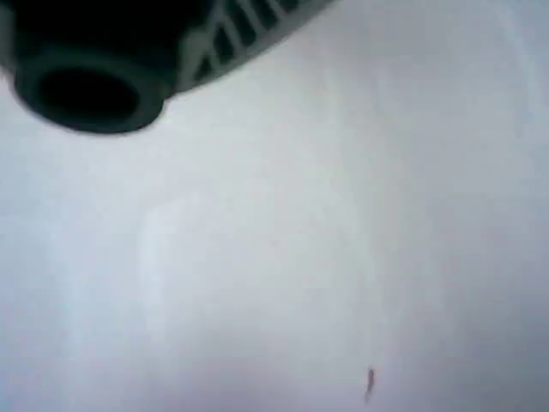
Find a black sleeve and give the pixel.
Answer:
(85, 85)

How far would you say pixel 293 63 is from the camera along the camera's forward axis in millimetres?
183

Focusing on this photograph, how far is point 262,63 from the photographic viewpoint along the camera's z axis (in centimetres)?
18.4

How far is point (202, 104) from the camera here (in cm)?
19.4

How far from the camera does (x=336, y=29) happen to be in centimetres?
17.6

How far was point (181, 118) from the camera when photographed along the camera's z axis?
0.20 meters
